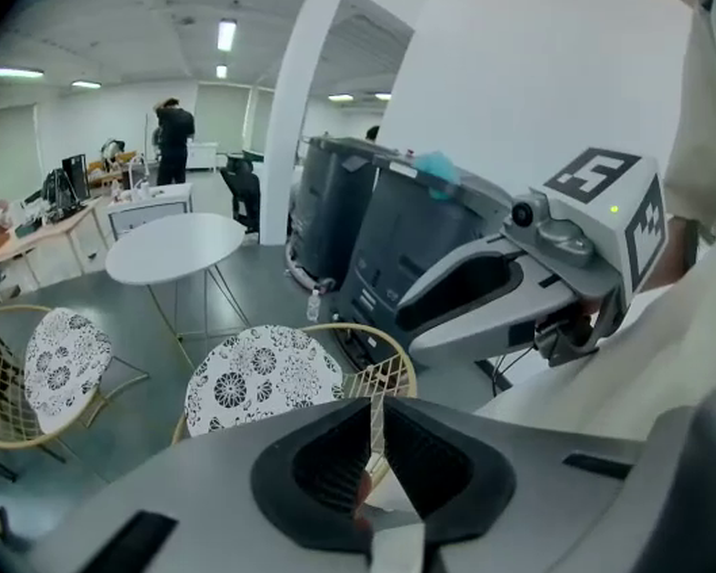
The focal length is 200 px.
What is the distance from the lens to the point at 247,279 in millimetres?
1431

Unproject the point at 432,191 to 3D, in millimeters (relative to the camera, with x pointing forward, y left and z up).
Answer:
(599, -234, 309)

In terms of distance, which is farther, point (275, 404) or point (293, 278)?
point (293, 278)

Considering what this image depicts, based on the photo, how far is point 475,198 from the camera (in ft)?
1.80

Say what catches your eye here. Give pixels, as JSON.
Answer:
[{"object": "round white table", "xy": [173, 247]}]

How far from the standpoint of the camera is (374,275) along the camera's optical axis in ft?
2.92

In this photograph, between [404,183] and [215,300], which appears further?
[215,300]

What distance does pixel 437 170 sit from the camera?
22.43 inches

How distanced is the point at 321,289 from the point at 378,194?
0.75 metres

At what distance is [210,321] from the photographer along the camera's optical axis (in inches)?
42.65

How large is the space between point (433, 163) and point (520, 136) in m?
0.72

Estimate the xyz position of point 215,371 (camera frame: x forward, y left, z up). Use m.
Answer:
(0.485, 0.393, -0.228)

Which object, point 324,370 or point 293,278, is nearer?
point 324,370

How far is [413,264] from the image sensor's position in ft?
2.37

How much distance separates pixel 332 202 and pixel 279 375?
3.032 feet

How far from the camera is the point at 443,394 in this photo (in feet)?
3.44

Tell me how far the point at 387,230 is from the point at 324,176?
612mm

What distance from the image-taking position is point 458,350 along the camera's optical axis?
88 millimetres
